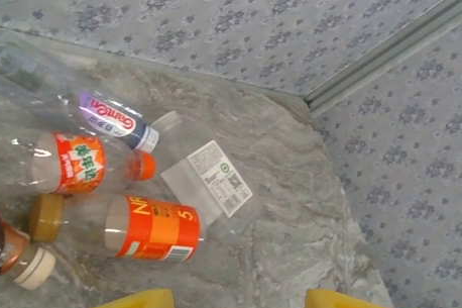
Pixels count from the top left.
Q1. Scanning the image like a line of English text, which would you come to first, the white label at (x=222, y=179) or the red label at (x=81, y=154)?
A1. the red label

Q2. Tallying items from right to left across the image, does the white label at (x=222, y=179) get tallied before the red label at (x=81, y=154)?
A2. yes

